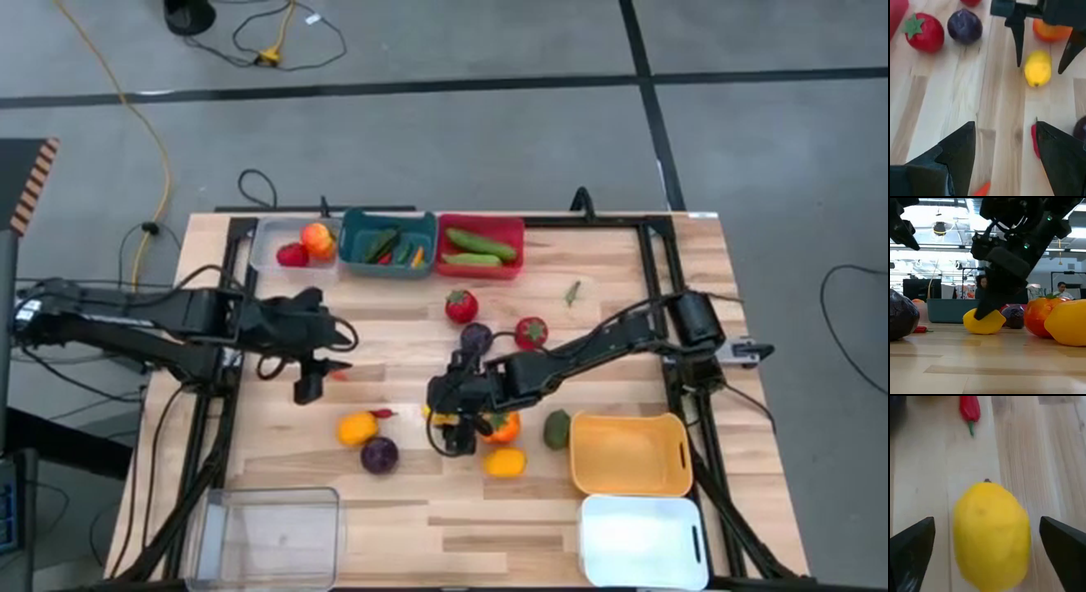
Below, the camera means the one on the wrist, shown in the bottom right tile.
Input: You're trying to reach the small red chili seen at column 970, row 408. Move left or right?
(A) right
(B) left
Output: B
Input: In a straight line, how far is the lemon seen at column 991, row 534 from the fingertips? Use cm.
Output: 1.8cm
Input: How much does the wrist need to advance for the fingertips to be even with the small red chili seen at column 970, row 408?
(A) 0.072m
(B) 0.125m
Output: A
